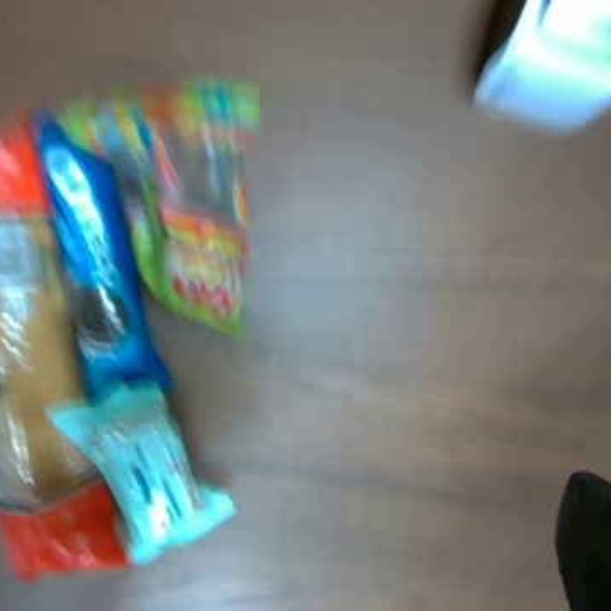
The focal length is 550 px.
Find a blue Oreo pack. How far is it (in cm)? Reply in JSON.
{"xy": [121, 358], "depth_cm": 36.8}
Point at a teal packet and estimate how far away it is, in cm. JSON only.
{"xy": [126, 433], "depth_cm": 35.4}
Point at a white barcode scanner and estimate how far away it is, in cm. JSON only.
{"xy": [567, 44], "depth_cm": 36.2}
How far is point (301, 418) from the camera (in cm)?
41.3
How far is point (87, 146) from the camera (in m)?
0.355
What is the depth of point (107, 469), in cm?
35.3
